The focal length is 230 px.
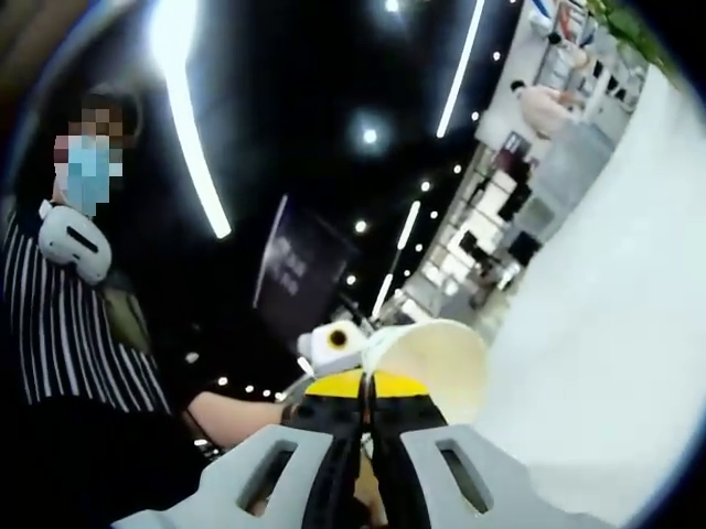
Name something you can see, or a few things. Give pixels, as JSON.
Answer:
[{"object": "paper cup", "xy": [432, 355]}, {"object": "striped shirt", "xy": [77, 342]}]

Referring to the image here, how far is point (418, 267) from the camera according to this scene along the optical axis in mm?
6261

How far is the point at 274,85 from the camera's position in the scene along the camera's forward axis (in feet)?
4.908

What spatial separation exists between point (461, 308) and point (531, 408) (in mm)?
5383

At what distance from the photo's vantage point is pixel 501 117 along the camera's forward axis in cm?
344.3

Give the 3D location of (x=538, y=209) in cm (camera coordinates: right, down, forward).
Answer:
(142.1, -48.1, 149.2)

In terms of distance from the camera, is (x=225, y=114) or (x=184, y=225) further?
(x=184, y=225)

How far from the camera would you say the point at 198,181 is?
4.100 ft

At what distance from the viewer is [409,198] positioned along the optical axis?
4285 mm

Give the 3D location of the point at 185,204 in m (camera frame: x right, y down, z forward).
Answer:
(-1.688, -0.605, 1.671)

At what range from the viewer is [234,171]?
1.862 m

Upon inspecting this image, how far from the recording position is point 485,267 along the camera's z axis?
5.130 meters

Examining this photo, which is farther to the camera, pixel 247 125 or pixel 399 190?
pixel 399 190

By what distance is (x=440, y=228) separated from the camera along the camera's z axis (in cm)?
605.0

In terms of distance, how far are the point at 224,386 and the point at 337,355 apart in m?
5.196

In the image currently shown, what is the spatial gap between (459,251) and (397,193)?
9.057 feet

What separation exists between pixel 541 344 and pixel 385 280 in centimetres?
553.1

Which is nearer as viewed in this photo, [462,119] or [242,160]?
[242,160]
